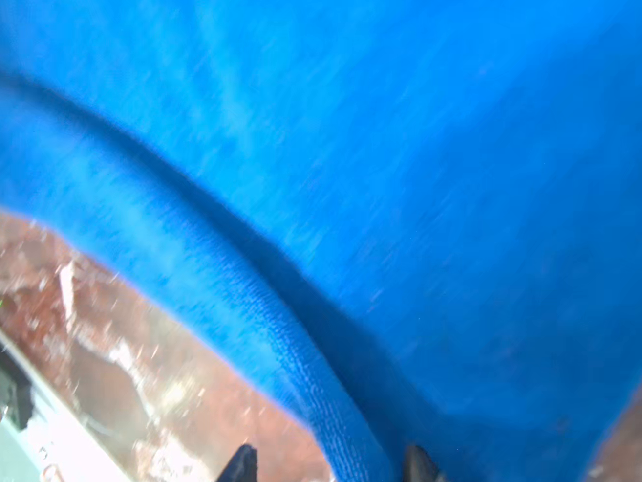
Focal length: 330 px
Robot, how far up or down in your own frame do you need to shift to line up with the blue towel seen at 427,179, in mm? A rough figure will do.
up by 69 mm
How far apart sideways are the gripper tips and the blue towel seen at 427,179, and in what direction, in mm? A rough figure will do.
right by 27 mm
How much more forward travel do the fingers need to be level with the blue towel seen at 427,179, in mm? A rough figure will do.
22 mm
